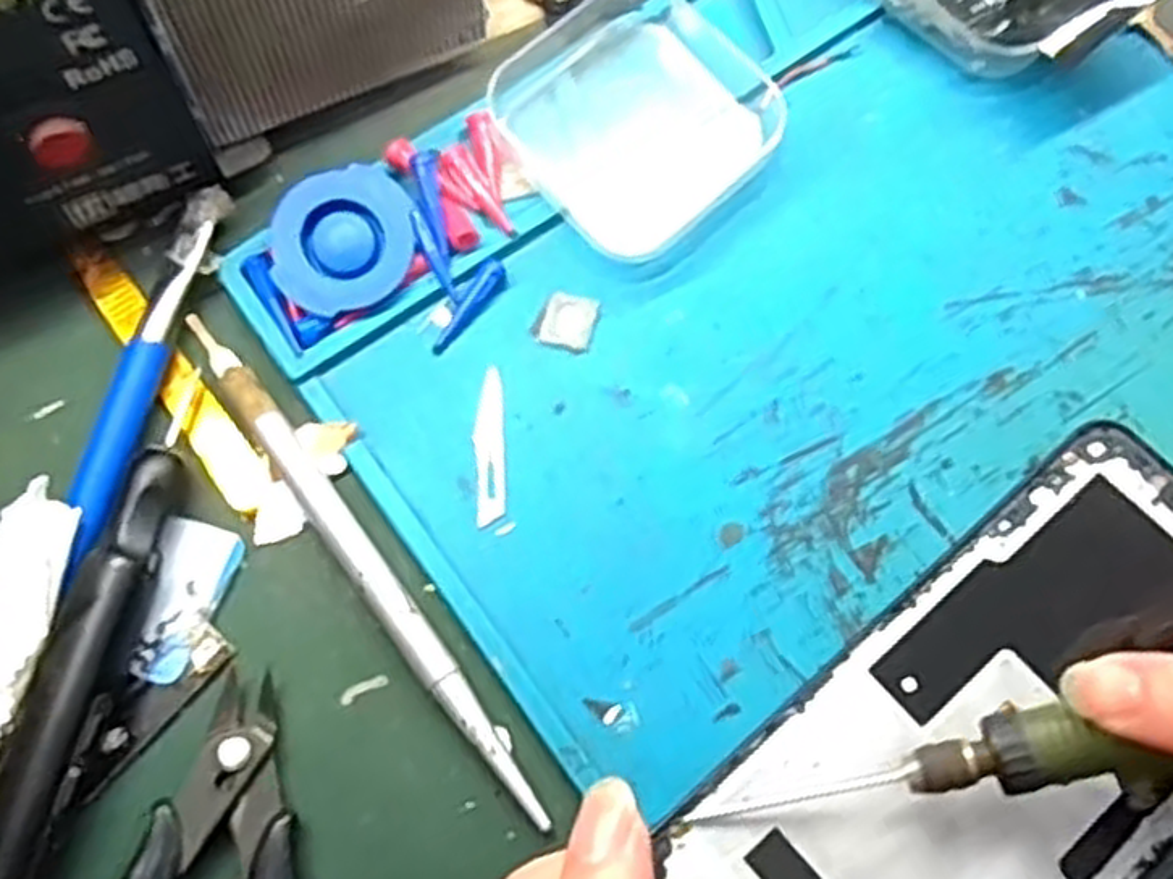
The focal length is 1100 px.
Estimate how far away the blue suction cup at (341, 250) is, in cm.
27.5
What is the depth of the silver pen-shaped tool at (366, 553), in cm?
25.4
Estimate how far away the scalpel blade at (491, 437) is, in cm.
26.6
